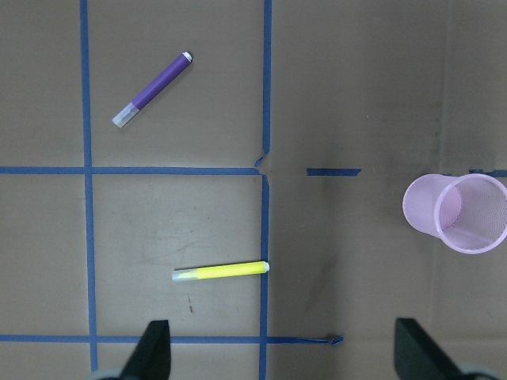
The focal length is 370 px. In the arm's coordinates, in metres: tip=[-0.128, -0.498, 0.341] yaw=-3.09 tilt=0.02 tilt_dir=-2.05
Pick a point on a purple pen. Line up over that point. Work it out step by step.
Purple pen: pixel (184, 59)
Spot straight below the gripper: (262, 211)
Offset right in the image ~ -0.100 m
Offset up in the image ~ 0.201 m
Image right, in the arm's axes = (cos(yaw), sin(yaw)) = (cos(-3.09), sin(-3.09)) = (-0.999, -0.052)
Image up, in the arm's axes = (-sin(yaw), cos(yaw)) = (0.052, -0.999)
Move = offset right * image right + offset up * image up = -0.100 * (-0.999, -0.052) + 0.201 * (0.052, -0.999) = (0.110, -0.196) m
New position = tip + move = (-0.128, -0.498) + (0.110, -0.196) = (-0.018, -0.694) m
Length of the move = sqrt(0.110**2 + (-0.196)**2) = 0.225 m
Lined up to begin with (within 0.02 m)? 0.225 >= 0.02, so no
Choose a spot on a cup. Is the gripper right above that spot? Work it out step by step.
Cup: pixel (462, 210)
Spot straight below the gripper: (262, 211)
Offset right in the image ~ 0.270 m
Offset up in the image ~ 0.001 m
Image right, in the arm's axes = (cos(yaw), sin(yaw)) = (cos(-3.09), sin(-3.09)) = (-0.999, -0.052)
Image up, in the arm's axes = (-sin(yaw), cos(yaw)) = (0.052, -0.999)
Move = offset right * image right + offset up * image up = 0.270 * (-0.999, -0.052) + 0.001 * (0.052, -0.999) = (-0.270, -0.015) m
New position = tip + move = (-0.128, -0.498) + (-0.270, -0.015) = (-0.398, -0.513) m
Length of the move = sqrt((-0.270)**2 + (-0.015)**2) = 0.270 m
Lined up (within 0.02 m)? 0.270 >= 0.02, so no
